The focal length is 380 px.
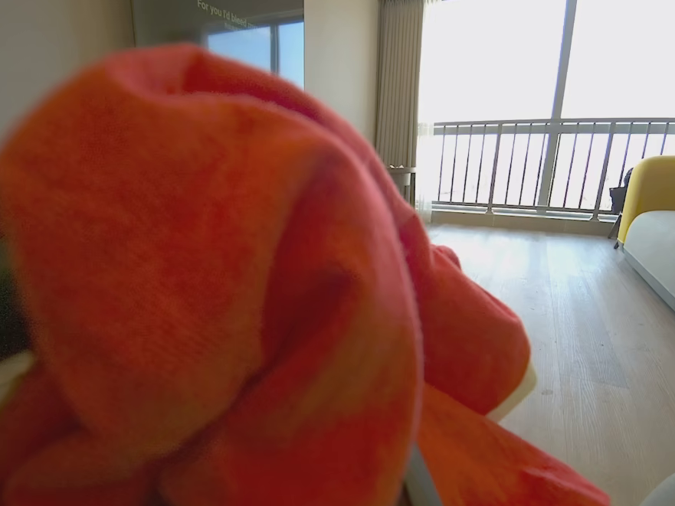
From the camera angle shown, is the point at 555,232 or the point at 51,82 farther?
the point at 555,232

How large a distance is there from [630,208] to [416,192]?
1.49 meters

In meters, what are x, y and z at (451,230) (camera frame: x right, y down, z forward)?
(0.940, -0.189, 3.181)

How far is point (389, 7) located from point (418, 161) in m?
1.34

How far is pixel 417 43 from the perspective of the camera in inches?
125.23

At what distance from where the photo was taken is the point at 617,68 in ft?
9.27

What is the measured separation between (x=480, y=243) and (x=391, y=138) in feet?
4.28

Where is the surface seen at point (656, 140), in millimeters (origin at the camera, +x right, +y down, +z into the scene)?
(2333, -825, 2784)

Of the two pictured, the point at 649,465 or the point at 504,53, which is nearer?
the point at 649,465

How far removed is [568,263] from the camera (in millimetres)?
2227

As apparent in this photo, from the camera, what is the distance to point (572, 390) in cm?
107.3

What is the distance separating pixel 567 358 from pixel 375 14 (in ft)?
10.53

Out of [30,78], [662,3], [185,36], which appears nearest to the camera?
[30,78]

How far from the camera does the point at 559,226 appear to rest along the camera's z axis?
303.6 cm

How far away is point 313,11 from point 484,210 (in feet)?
6.79

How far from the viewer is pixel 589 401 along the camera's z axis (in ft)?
3.37

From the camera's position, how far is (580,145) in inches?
119.06

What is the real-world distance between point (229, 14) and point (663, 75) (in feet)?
9.89

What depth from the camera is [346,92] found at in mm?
2968

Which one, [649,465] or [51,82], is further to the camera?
[51,82]

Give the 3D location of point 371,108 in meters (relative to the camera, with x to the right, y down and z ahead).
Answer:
(0.300, -1.294, 3.400)

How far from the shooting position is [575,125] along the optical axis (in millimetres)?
3010

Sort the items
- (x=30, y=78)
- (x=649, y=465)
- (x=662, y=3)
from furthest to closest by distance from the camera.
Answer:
(x=662, y=3) → (x=30, y=78) → (x=649, y=465)
